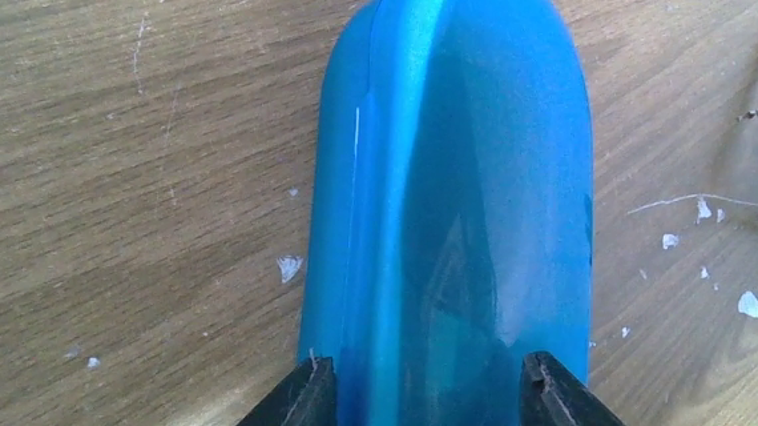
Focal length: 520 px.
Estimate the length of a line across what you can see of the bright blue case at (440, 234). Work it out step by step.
Real size ≈ 6.1 cm
Opposite edges: (311, 231), (591, 238)
Apparent size = √((591 - 311)² + (238 - 231)²) = 280 px
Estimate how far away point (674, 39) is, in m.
0.19
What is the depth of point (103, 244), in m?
0.10
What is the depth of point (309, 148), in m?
0.12
